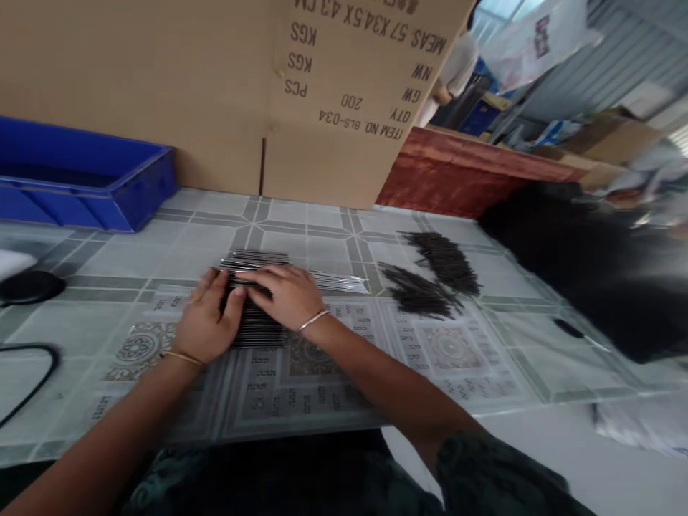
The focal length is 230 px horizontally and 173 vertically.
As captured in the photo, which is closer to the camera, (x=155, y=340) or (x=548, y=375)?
(x=155, y=340)

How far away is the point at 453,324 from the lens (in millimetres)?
482

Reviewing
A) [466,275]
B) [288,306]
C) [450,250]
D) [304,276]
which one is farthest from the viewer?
[450,250]

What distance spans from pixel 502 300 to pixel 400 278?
0.281m

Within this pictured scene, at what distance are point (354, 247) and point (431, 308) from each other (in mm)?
258

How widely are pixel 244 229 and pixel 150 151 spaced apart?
0.274 meters

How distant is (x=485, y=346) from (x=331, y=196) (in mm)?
619

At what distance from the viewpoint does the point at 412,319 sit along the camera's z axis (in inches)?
17.96

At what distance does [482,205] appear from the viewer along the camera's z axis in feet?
2.827

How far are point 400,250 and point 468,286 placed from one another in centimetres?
20.2

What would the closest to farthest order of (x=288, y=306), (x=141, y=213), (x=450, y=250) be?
1. (x=288, y=306)
2. (x=141, y=213)
3. (x=450, y=250)

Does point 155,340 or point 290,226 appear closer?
point 155,340

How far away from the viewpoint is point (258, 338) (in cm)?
33.8

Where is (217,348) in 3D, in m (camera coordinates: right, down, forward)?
(-0.144, 0.137, 0.247)

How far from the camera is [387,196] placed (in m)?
0.773

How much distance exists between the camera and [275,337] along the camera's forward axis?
1.137 feet

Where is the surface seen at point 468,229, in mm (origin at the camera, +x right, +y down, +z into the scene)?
(454, -136, 865)

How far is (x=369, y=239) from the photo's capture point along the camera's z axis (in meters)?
0.634

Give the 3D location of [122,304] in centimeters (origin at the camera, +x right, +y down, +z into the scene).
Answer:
(-33.3, 9.2, 31.8)

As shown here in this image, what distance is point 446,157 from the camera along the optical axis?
679 millimetres

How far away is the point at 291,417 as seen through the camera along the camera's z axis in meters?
0.276

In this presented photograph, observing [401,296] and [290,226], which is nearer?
[401,296]

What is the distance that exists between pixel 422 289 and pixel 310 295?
0.319 m
